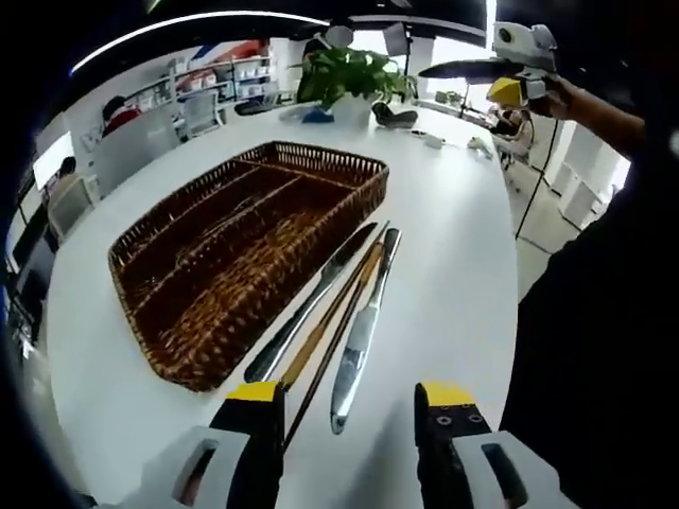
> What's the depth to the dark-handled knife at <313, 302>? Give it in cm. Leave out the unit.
19.7
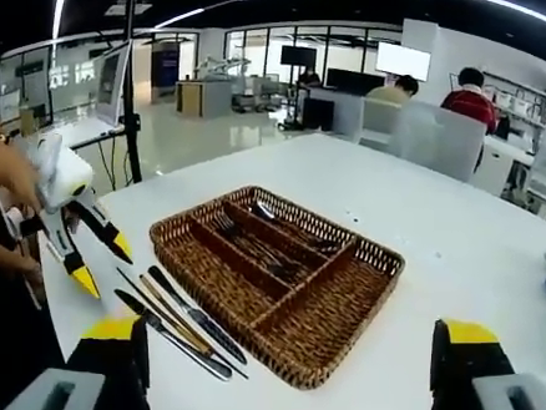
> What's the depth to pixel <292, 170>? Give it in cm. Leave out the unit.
79.8
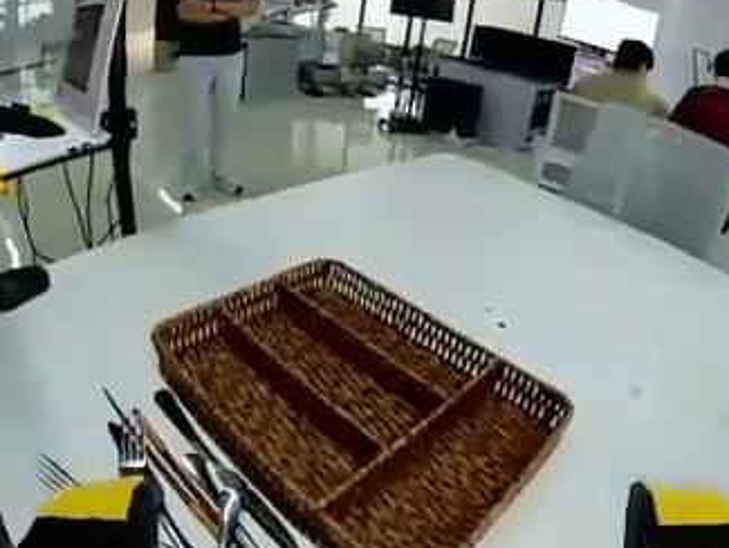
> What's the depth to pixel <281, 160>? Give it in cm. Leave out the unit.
357.7
